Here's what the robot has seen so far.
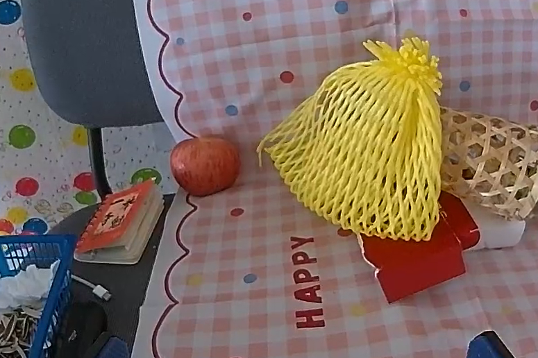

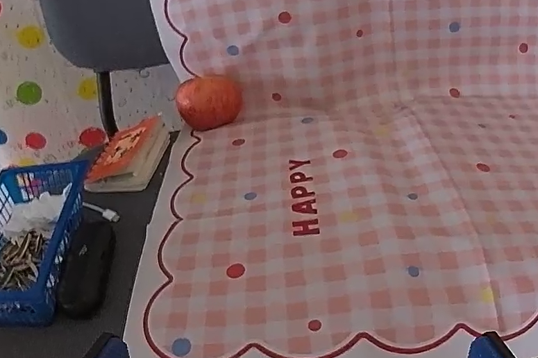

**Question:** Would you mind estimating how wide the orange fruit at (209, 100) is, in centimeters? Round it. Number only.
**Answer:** 8

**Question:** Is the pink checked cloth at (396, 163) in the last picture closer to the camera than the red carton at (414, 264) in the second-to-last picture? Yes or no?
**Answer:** no

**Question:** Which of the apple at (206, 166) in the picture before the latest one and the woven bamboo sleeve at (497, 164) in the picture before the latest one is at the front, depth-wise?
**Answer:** woven bamboo sleeve

